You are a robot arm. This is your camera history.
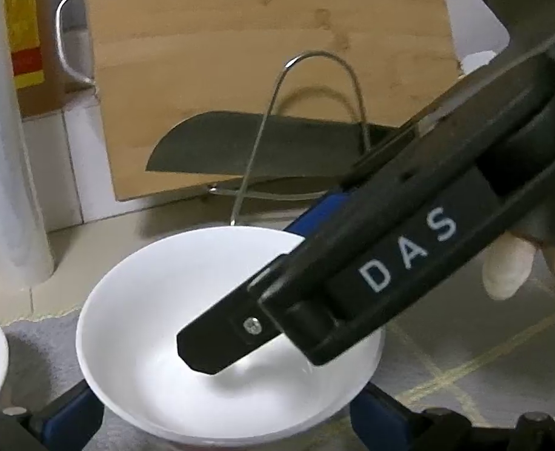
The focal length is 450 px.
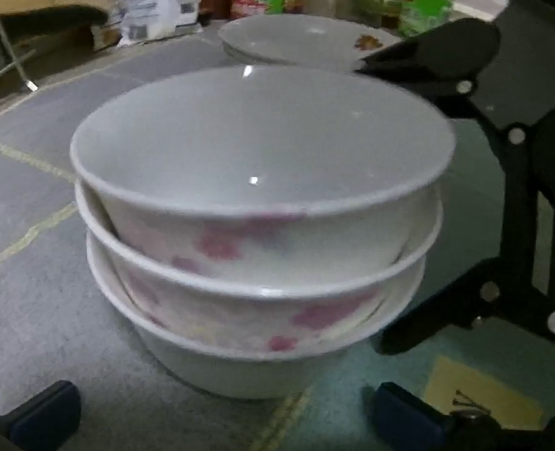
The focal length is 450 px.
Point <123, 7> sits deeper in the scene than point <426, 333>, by 29.5 centimeters.
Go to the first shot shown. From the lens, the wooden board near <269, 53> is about 33.3 centimeters away.
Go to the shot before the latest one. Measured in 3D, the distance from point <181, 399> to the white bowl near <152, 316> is 3.7 centimeters.
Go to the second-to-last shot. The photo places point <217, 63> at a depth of 31.5 centimeters.
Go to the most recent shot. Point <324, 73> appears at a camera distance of 16.4 centimeters.
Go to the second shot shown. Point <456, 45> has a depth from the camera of 19.4 centimeters.
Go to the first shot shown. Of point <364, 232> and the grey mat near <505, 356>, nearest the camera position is point <364, 232>.
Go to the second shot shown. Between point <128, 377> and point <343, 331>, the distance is 8.6 centimeters.
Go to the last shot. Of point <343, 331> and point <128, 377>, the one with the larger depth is point <128, 377>.
